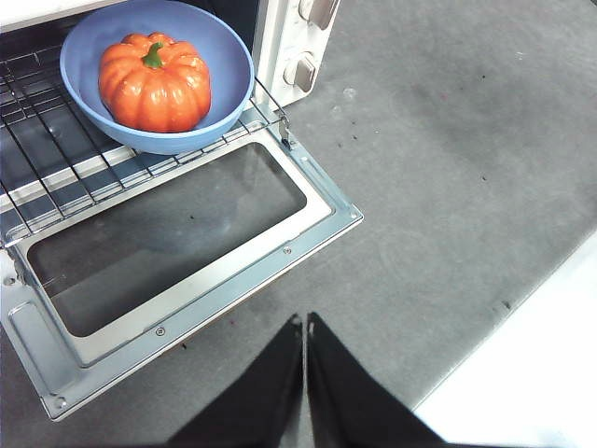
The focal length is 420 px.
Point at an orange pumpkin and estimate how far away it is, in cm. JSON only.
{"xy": [154, 77], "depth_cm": 30.1}
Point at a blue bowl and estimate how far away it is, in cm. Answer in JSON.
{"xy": [220, 47], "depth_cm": 35.9}
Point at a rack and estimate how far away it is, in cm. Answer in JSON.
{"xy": [57, 175], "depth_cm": 35.7}
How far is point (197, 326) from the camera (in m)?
0.324
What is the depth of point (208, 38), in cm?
36.1
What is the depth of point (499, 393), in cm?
39.7
